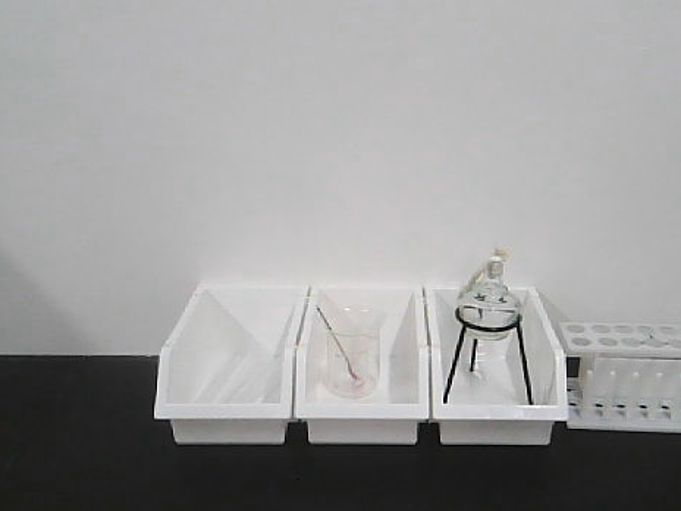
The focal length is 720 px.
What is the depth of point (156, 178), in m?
0.948
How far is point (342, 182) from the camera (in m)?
0.948
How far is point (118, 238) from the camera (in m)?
0.986
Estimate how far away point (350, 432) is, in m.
0.850
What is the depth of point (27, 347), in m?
1.054
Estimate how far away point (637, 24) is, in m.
0.869
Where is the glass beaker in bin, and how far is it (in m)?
(352, 329), 1.015 m
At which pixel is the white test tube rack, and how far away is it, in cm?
(640, 376), 92.5 cm
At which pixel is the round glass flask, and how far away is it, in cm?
(490, 309), 90.6 cm
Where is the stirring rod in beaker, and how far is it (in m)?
(347, 359), 0.988 m
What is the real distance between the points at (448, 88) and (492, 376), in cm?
38.7
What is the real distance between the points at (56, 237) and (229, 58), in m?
0.349
